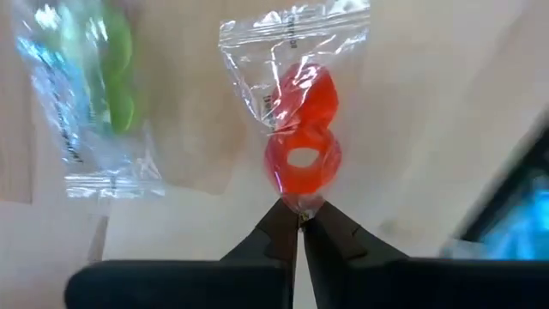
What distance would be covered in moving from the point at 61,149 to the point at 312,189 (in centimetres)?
9.4

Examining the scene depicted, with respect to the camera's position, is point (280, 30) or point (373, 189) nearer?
point (280, 30)

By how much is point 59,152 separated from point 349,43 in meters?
0.116

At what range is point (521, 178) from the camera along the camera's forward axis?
15.5 cm

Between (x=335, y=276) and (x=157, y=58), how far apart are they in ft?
0.290

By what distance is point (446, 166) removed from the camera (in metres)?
0.141

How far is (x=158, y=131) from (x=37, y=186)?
53 millimetres

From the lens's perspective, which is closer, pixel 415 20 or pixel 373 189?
pixel 415 20

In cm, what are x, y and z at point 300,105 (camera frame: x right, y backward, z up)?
(0.9, -9.8, 1.8)

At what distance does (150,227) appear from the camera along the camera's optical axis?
0.410 ft

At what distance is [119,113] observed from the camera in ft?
0.324

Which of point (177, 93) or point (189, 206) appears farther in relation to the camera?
point (189, 206)

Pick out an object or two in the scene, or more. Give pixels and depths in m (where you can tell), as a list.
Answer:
- red ring candy (302, 136)
- green wrapped candy (102, 69): 0.093 m

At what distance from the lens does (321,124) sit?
100 millimetres

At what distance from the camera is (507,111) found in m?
0.132

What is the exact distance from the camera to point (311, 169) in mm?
98

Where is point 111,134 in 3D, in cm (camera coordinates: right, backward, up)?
(-6.2, -10.3, 0.8)

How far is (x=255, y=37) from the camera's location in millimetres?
96
